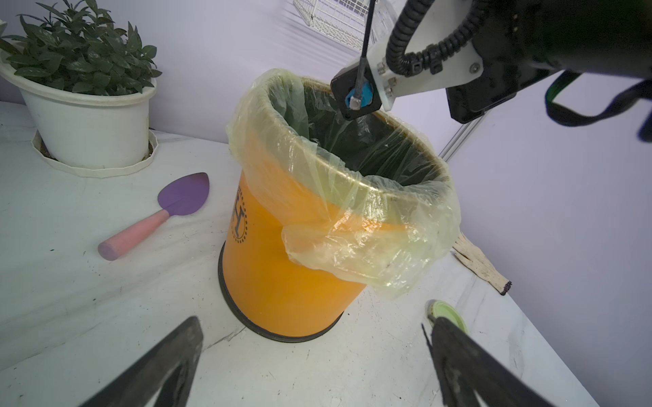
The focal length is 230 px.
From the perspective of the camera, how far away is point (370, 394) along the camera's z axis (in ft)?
1.050

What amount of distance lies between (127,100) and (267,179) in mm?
292

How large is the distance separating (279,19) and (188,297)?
51.2 centimetres

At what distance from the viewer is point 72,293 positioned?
10.54 inches

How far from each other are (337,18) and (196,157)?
0.408m

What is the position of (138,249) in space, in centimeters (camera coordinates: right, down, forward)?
(-26.3, 6.5, 32.9)

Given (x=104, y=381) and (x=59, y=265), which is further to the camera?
(x=59, y=265)

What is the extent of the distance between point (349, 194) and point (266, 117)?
0.309 ft

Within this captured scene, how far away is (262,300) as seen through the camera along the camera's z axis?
0.905ft

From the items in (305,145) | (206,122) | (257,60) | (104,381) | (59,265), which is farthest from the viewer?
(206,122)

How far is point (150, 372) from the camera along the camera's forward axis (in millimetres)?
64

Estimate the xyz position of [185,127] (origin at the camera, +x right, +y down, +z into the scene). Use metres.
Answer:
(-0.326, -0.166, 0.553)

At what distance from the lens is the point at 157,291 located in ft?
0.994

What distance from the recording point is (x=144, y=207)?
14.80 inches

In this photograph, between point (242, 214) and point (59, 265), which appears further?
point (59, 265)

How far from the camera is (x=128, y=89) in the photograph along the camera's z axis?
34.1cm

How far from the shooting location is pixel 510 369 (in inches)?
17.74
